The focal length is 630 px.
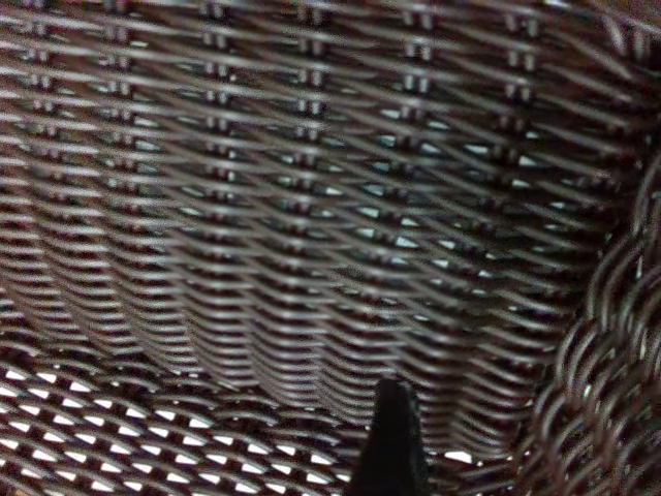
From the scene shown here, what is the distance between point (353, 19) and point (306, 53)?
0.014 meters

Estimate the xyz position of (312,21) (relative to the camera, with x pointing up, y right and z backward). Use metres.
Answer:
(0.055, -0.003, -0.151)

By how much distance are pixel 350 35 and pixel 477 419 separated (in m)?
0.121

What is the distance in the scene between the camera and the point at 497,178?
0.157 metres

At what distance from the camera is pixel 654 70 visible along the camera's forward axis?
136mm

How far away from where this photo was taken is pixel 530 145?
0.151 m

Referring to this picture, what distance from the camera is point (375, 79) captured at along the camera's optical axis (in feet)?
0.501

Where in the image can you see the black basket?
(311, 207)

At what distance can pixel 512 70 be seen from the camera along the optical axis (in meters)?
0.143

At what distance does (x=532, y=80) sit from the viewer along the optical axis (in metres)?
0.143

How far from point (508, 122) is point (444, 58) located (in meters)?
0.022

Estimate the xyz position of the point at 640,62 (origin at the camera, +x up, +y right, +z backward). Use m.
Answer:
(0.041, 0.068, -0.136)

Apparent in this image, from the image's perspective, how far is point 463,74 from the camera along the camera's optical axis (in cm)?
14.7

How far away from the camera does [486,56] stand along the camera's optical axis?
144 mm

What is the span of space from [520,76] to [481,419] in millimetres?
106
